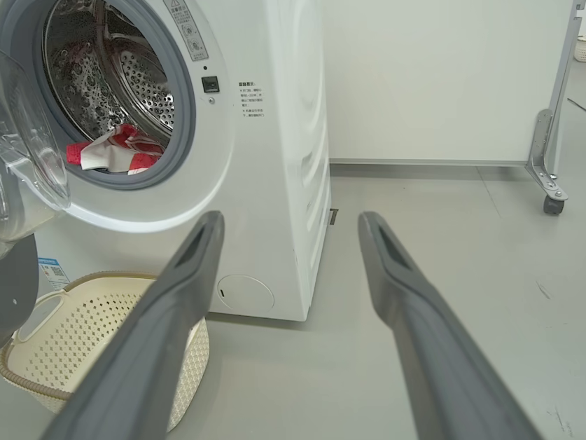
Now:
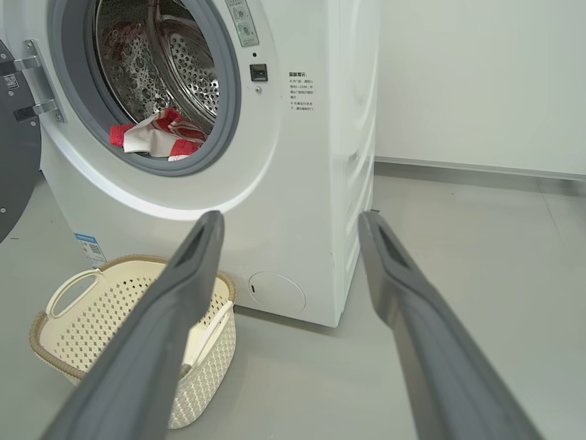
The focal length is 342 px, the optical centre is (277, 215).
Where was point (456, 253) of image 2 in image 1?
[411, 242]
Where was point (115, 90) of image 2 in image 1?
[68, 109]
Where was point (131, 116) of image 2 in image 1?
[87, 134]
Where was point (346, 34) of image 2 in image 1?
[289, 46]
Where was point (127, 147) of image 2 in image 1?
[85, 164]
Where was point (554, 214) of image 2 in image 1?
[495, 199]
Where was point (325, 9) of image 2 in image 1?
[266, 24]
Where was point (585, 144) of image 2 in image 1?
[515, 133]
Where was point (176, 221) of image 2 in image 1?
[140, 234]
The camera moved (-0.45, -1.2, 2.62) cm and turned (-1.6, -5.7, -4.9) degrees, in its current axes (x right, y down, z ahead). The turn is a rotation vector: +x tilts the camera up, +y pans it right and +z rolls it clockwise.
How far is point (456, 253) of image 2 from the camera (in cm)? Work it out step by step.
Match in image 1: (411, 242)
Lens distortion: small
Corrected for the turn = (411, 242) rotated by (1.6, 5.7, 4.9) degrees = (449, 247)
Disparity in x = 449 - 456 = -7 px, too small to triangulate
Estimated depth: about 76.4 cm
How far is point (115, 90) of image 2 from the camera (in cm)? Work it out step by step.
Match in image 1: (68, 109)
Lens distortion: small
Corrected for the turn = (68, 109) rotated by (1.6, 5.7, 4.9) degrees = (120, 89)
Disparity in x = 120 - 115 = 5 px, too small to triangulate
Estimated depth: about 58.6 cm
